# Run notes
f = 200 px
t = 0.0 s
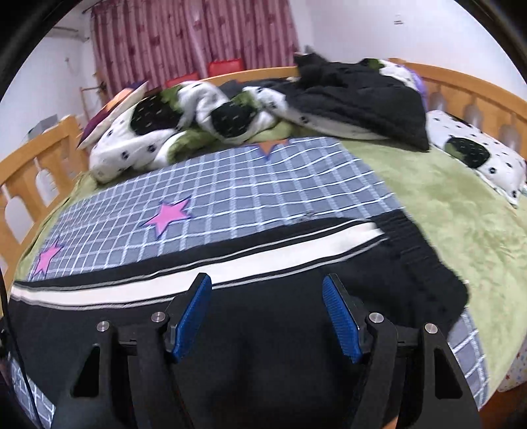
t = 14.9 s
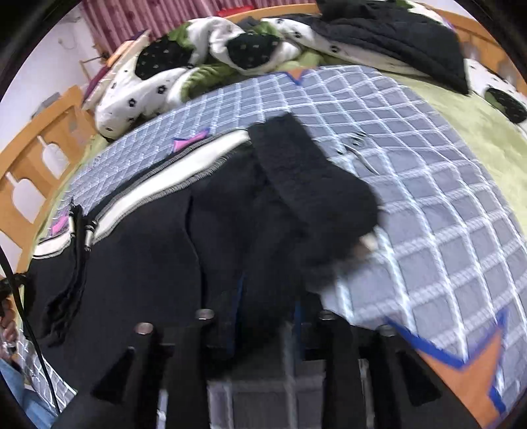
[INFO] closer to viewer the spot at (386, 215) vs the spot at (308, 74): spot at (386, 215)
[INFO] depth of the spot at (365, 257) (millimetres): 135
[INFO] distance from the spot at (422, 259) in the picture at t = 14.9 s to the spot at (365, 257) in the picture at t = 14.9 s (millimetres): 48
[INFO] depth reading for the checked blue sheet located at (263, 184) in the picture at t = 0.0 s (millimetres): 398
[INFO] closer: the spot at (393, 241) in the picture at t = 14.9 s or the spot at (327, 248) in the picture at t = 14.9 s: spot at (327, 248) in the picture at t = 14.9 s
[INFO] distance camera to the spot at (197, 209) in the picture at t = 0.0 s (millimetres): 363
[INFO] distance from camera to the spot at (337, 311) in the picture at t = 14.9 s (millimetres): 120
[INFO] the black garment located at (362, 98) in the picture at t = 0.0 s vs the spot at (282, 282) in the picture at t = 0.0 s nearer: spot at (282, 282) in the picture at t = 0.0 s
